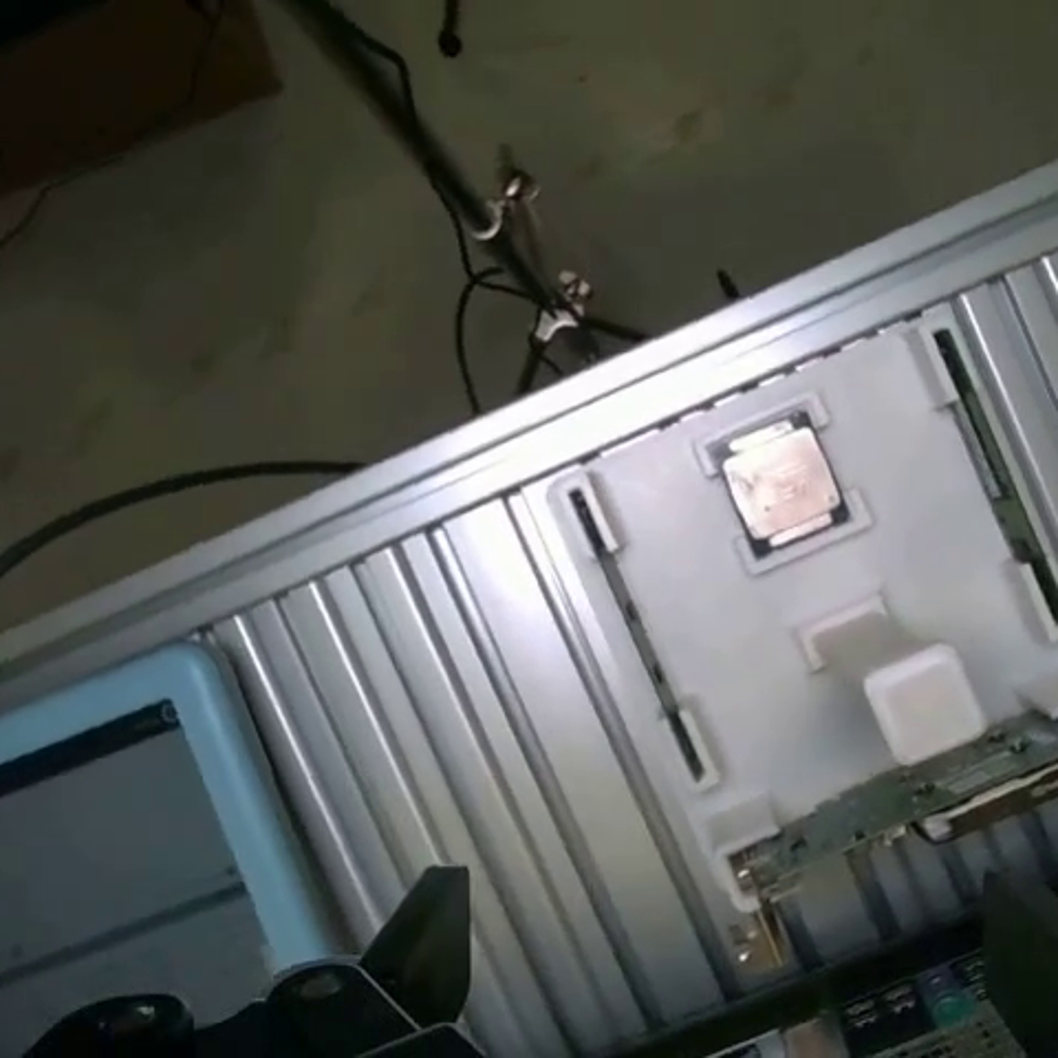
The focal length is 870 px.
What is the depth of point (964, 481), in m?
0.385
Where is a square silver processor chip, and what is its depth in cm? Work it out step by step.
Location: (785, 494)
Endpoints: (758, 430), (804, 537)
Size in the image = √((804 - 758)² + (537 - 430)²) = 116 px
True size ≈ 5.1 cm
Depth = focal length × true size / size in the image = 870 × 5.1 / 116 = 38.2 cm
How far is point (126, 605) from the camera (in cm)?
40.7
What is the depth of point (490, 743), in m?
0.405
